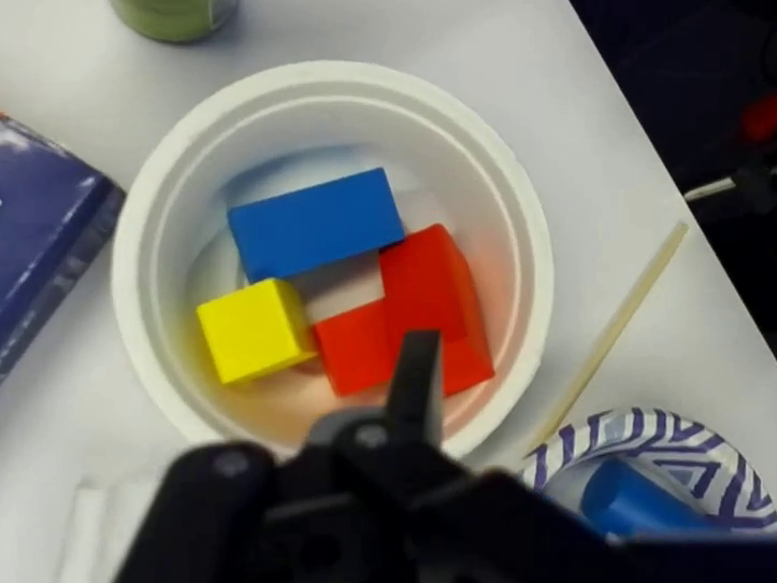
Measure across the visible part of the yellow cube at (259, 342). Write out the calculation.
Physical size ≈ 3.2 cm
Opposite edges: (242, 288), (270, 374)
Size in the image = √((270 - 242)² + (374 - 288)²) = 90 px
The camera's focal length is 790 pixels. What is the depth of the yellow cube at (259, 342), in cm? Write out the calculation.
Distance from the camera = focal length · physical size / size in the image = 790 · 3.2 / 90 = 28.1 cm
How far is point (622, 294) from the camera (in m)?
0.384
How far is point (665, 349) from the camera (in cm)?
38.7
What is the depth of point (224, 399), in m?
0.285
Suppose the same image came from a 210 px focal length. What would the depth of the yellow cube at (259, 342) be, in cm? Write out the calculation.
Distance from the camera = focal length · physical size / size in the image = 210 · 3.2 / 90 = 7.5 cm
